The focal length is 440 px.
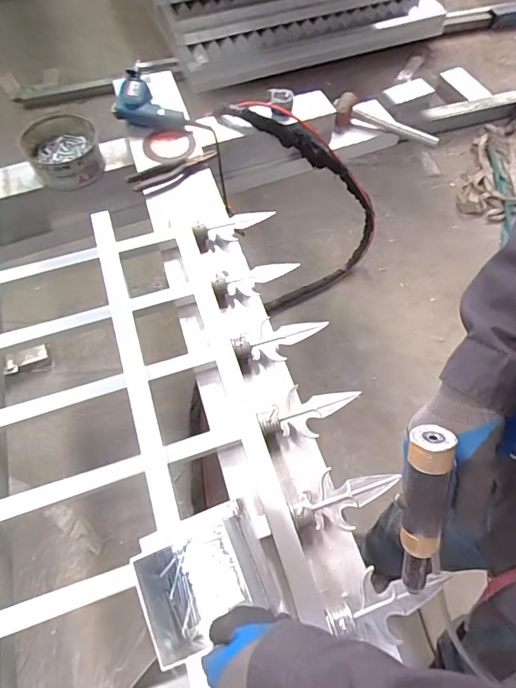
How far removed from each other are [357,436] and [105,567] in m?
0.80

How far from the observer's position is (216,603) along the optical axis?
468mm

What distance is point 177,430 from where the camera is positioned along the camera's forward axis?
1380 millimetres

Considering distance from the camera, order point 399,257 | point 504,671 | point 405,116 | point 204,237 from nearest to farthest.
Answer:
1. point 504,671
2. point 204,237
3. point 399,257
4. point 405,116

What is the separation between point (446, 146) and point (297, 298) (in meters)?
1.06

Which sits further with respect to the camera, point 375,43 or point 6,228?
point 375,43

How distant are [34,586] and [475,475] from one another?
4.024 feet

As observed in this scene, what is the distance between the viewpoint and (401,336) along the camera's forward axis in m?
1.51

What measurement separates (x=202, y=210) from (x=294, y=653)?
91.9cm

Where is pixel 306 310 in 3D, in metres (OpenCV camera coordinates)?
(0.176, -0.122, 1.591)

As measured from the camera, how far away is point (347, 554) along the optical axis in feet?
1.95

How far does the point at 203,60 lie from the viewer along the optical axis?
2337 mm

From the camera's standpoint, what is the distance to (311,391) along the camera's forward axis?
4.794 ft

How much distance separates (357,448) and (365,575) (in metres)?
0.78

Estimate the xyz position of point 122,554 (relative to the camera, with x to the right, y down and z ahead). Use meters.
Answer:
(-0.376, 0.582, 1.215)

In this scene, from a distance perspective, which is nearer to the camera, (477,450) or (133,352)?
(477,450)

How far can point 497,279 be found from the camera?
39.6 cm

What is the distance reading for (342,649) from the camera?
333 millimetres

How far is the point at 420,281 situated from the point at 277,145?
775 millimetres

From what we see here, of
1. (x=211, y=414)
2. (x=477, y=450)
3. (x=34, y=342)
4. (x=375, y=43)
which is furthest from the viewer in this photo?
(x=375, y=43)

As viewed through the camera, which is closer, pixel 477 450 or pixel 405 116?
pixel 477 450

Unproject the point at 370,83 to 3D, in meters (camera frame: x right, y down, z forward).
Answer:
(0.616, -1.428, 2.405)

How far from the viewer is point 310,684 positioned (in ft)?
1.01
